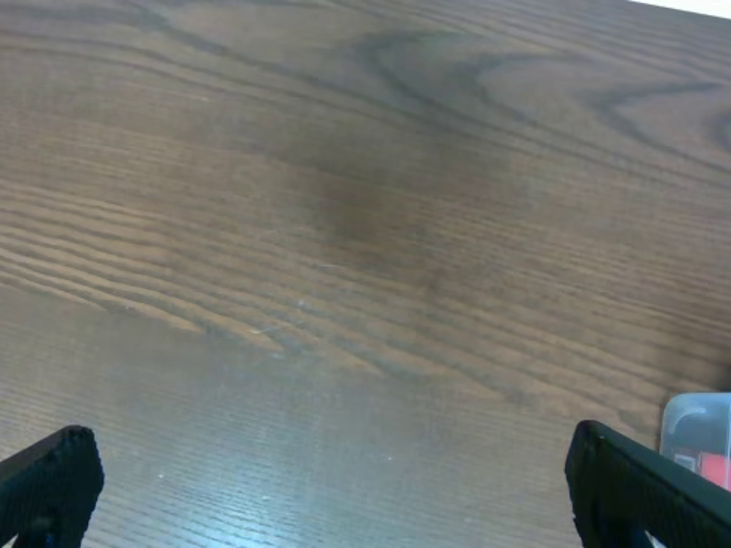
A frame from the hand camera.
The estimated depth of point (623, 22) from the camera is 43 centimeters.
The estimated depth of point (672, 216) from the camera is 40 centimeters.
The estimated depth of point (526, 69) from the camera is 42 centimeters.
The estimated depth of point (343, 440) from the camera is 34 centimeters.
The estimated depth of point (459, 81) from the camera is 41 centimeters.
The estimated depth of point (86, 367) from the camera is 34 centimeters.
